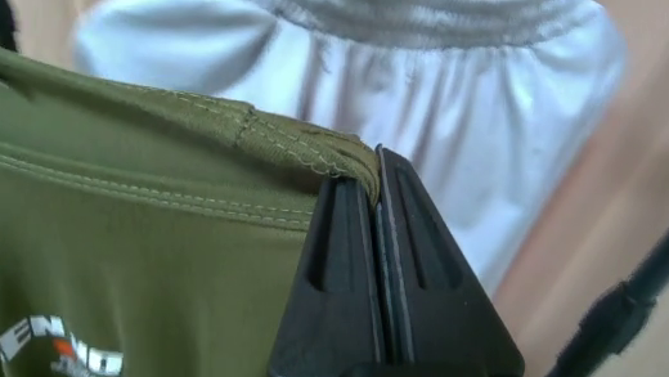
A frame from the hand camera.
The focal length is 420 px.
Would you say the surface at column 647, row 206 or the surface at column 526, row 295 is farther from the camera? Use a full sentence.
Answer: Between the surface at column 647, row 206 and the surface at column 526, row 295, the greater distance from the camera belongs to the surface at column 526, row 295.
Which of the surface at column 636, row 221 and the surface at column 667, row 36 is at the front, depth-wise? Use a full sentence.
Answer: Of the surface at column 636, row 221 and the surface at column 667, row 36, the lower depth value goes to the surface at column 667, row 36.
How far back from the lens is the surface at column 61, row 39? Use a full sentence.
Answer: As far as I can tell, the surface at column 61, row 39 is 76.1cm from the camera.
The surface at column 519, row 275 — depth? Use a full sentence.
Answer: In camera coordinates, the surface at column 519, row 275 has a depth of 69.7cm.
